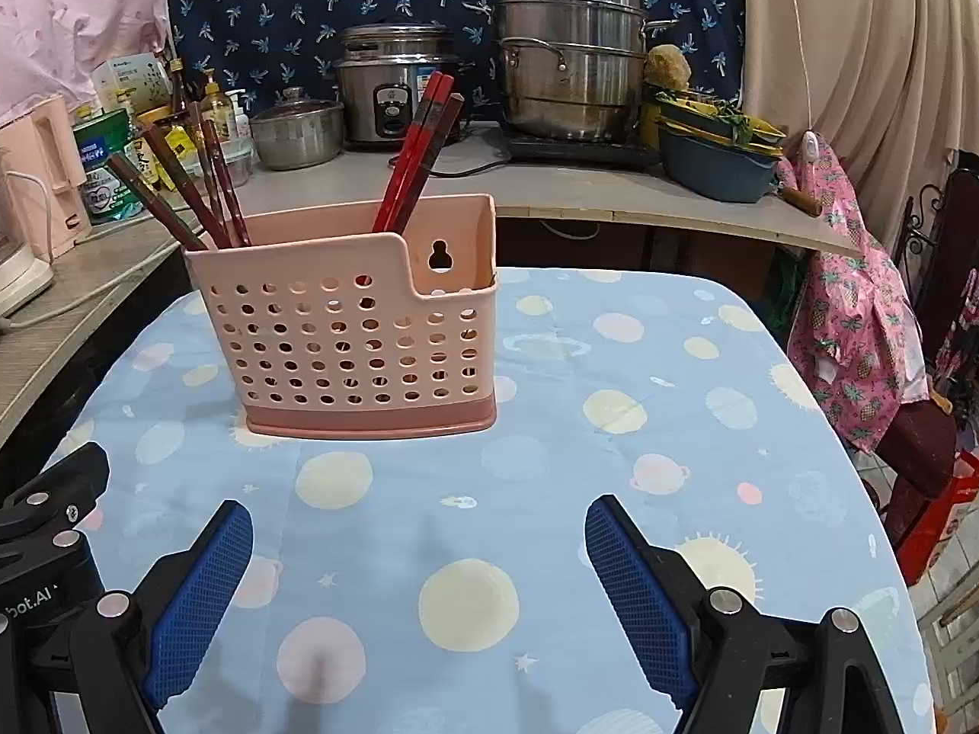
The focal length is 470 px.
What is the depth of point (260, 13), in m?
0.856
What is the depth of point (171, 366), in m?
0.414
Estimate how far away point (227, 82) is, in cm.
100.5
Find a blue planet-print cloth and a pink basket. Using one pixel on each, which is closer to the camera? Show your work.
Blue planet-print cloth: pixel (419, 679), depth ~ 19.8 cm
Pink basket: pixel (347, 331), depth ~ 27.6 cm
Compare the depths: 19.8 < 27.6
Answer: blue planet-print cloth
